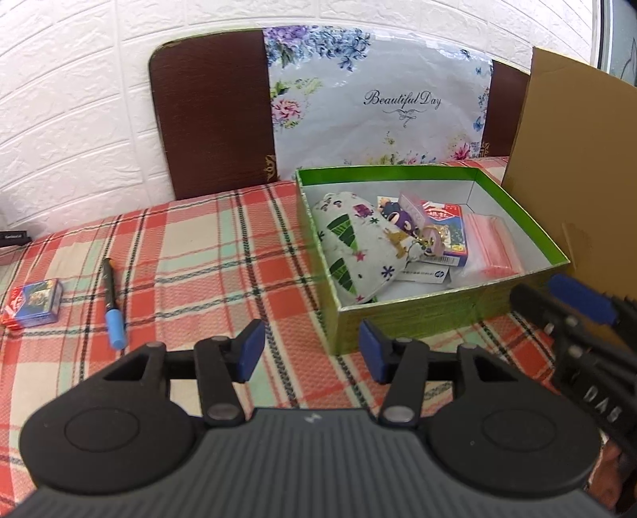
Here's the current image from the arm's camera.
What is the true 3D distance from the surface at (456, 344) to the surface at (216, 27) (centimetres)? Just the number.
48.6
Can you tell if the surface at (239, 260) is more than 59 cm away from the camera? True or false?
False.
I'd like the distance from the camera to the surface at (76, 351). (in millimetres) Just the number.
222
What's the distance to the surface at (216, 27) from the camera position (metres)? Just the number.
0.305
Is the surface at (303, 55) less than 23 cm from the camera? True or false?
False.
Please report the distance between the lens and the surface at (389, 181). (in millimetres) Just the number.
372
